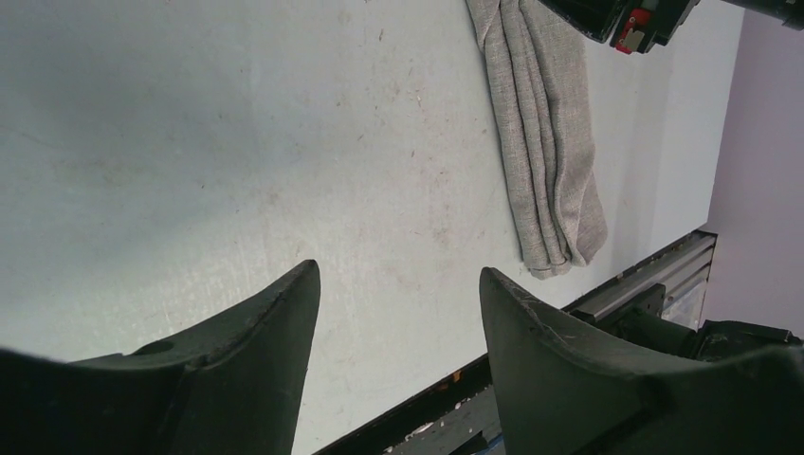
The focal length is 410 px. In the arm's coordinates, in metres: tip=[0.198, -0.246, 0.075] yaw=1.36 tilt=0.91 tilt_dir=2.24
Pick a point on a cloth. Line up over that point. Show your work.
Cloth: pixel (531, 46)
Spot straight below the gripper: (312, 241)
Error right in the picture ≈ 0.144 m
Error up in the picture ≈ 0.103 m
Picture right, in the arm's axes = (cos(yaw), sin(yaw)) = (cos(1.36), sin(1.36)) = (0.209, 0.978)
Picture up, in the arm's axes = (-sin(yaw), cos(yaw)) = (-0.978, 0.209)
Move = error right × picture right + error up × picture up = 0.144 × (0.209, 0.978) + 0.103 × (-0.978, 0.209) = (-0.071, 0.162) m
Target = tip + move = (0.198, -0.246) + (-0.071, 0.162) = (0.127, -0.084) m
Length of the move = √((-0.071)² + 0.162²) = 0.177 m
Lined up to begin with (within 0.02 m)? 0.177 ≥ 0.02, so no
